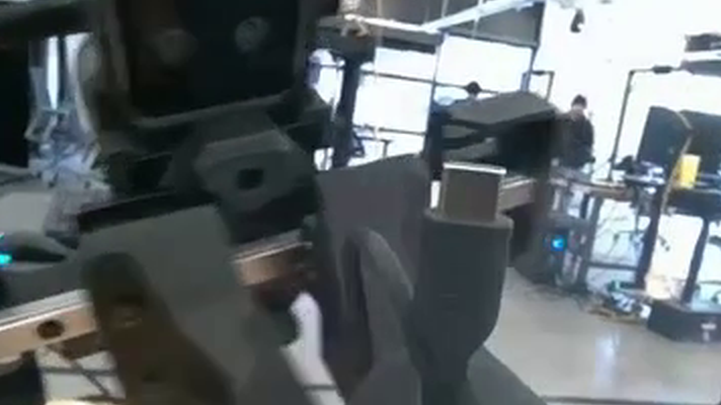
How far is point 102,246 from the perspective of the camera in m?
0.13

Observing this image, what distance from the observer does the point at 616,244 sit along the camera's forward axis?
473.5 cm

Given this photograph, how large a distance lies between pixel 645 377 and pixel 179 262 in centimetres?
377.7

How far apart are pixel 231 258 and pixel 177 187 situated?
36 mm

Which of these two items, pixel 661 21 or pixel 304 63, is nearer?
pixel 304 63

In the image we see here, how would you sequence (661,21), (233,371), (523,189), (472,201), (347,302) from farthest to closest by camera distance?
(661,21)
(523,189)
(347,302)
(233,371)
(472,201)

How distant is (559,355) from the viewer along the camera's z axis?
11.933 feet

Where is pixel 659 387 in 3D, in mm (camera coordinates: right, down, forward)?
(1560, 969, 3333)

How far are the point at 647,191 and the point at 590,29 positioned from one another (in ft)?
4.41

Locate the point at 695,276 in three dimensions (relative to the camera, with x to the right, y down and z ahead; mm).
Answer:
(2322, 516, 4493)

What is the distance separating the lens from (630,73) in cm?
499.7

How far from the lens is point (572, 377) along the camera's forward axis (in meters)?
3.32

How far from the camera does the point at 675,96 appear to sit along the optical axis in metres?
4.88

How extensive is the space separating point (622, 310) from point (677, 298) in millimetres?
362

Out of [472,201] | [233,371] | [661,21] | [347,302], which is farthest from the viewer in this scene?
[661,21]

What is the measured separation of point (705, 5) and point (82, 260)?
5.48m

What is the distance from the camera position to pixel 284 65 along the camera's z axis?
0.16 meters

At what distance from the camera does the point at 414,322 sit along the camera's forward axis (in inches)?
3.70

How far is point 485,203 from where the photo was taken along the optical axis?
89 mm

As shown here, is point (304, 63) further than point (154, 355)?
Yes

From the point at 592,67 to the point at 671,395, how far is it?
2.73 metres

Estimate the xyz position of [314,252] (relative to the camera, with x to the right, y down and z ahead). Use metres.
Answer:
(-0.011, 0.013, 0.165)

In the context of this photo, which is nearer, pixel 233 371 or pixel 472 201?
pixel 472 201
